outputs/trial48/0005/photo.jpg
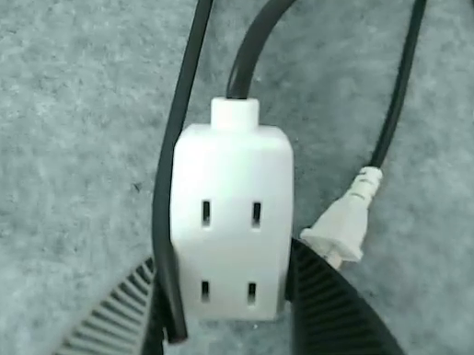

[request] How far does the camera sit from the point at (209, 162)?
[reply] 10.5 centimeters.
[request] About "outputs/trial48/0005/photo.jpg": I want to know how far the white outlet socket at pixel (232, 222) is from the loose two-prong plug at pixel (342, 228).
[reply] roughly 5.7 centimeters
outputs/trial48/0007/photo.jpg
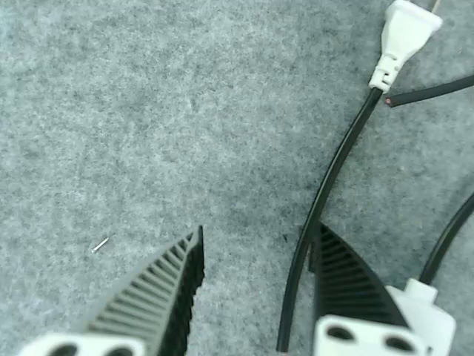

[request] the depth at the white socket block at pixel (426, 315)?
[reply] About 14.0 centimeters from the camera.
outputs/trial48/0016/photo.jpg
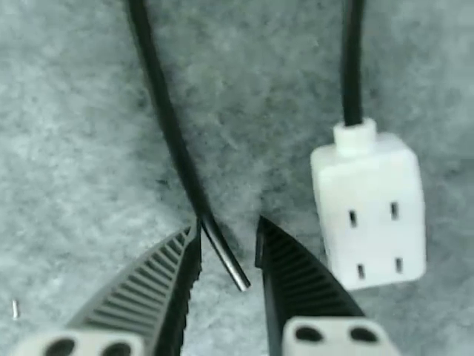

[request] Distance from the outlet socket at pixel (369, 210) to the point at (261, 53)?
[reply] That's roughly 5.7 centimeters.
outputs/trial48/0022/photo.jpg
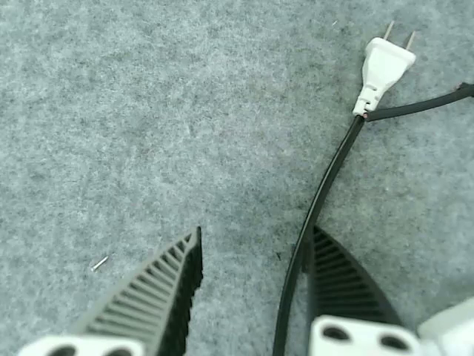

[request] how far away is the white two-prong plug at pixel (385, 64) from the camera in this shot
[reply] Its depth is about 16.8 centimeters.
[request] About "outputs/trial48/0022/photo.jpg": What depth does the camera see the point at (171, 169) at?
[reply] I'd say 17.0 centimeters.
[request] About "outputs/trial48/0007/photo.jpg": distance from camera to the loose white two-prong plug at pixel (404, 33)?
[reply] Estimated at 15.1 centimeters.
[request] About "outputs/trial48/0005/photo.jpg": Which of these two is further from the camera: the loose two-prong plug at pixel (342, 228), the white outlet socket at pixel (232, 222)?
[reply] The loose two-prong plug, it's more distant.
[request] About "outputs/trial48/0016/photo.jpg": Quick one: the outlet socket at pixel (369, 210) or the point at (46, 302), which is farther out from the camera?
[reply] I think the point at (46, 302).
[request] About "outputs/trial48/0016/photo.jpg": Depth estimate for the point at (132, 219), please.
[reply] Roughly 12.2 centimeters.
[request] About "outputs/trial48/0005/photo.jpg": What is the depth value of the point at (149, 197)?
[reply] Its depth is about 16.2 centimeters.
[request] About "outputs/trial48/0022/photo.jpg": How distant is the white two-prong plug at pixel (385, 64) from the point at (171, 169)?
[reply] Looks like 12.0 centimeters.
